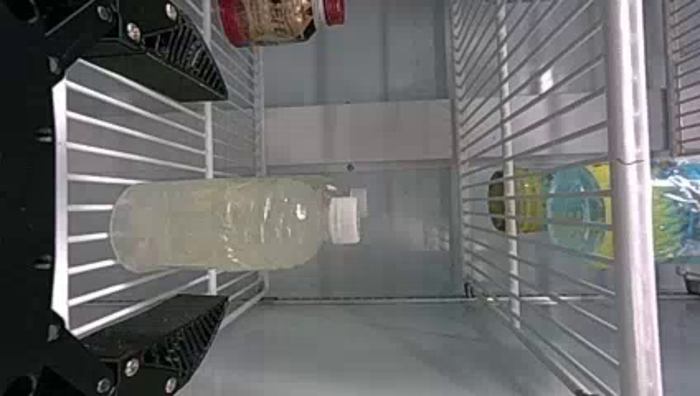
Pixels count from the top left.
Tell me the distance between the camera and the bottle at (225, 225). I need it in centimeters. 21.5
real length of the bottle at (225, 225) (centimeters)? 14.8
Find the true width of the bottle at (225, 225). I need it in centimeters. 5.8
